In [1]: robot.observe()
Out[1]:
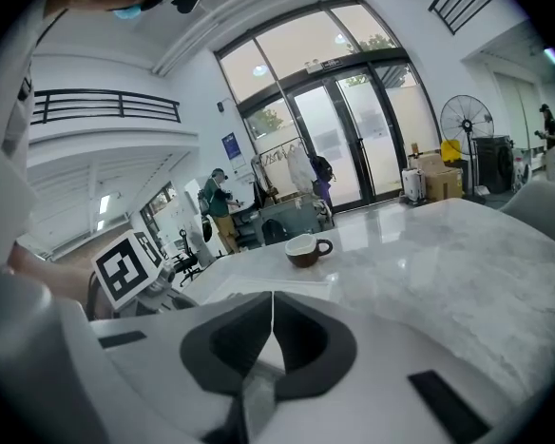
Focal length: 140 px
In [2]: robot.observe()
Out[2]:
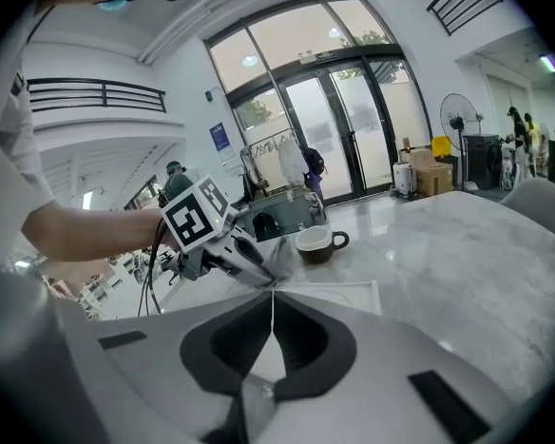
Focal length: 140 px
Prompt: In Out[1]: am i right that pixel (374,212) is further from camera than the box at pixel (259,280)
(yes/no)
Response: yes

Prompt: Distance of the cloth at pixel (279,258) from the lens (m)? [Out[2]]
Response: 0.22

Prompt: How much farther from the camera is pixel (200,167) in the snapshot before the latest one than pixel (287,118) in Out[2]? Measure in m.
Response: 0.57

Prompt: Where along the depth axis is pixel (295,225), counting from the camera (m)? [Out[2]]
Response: 2.21

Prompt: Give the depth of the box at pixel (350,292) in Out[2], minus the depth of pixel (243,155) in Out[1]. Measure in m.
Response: -2.26

